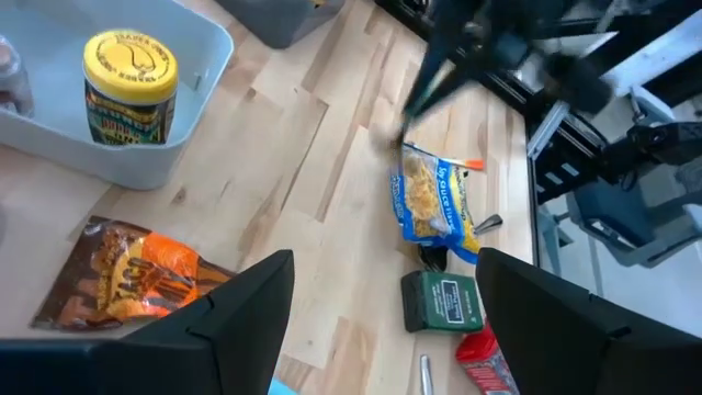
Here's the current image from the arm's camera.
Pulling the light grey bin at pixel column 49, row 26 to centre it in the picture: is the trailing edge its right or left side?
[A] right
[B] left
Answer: B
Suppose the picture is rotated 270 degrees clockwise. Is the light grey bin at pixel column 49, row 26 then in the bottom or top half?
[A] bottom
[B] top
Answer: A
